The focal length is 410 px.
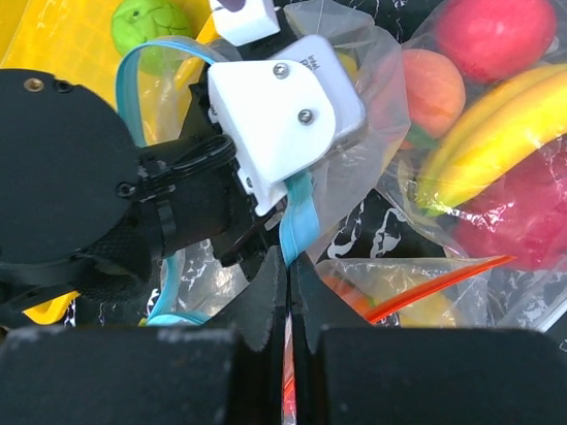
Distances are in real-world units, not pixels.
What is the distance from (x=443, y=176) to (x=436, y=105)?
0.174 feet

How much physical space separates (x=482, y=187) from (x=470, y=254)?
0.172 ft

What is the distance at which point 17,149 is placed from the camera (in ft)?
0.432

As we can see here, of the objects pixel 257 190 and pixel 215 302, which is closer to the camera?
pixel 257 190

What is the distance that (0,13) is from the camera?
0.414 metres

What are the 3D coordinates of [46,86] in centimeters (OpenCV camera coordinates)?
(-8.0, -4.3, 13.7)

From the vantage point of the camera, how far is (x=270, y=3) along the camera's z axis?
0.469ft

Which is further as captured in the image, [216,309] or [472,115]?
[216,309]

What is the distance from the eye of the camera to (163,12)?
338mm

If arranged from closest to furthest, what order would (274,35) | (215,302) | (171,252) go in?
1. (274,35)
2. (171,252)
3. (215,302)

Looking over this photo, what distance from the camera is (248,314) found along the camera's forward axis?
0.287ft

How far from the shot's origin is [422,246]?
368mm

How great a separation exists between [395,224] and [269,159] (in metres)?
0.250

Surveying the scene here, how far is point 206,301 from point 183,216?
0.250 metres

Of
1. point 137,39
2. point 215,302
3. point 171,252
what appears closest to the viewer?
point 171,252

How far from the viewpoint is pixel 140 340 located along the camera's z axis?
0.112 ft

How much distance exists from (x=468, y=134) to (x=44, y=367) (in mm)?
286

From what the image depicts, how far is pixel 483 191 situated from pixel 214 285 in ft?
0.900

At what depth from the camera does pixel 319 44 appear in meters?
0.149

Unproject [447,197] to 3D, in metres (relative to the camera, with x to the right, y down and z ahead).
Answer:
(0.111, -0.010, 0.271)

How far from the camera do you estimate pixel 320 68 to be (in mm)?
148

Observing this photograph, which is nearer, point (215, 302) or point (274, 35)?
point (274, 35)

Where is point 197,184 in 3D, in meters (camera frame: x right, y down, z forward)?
(-0.042, -0.014, 0.199)
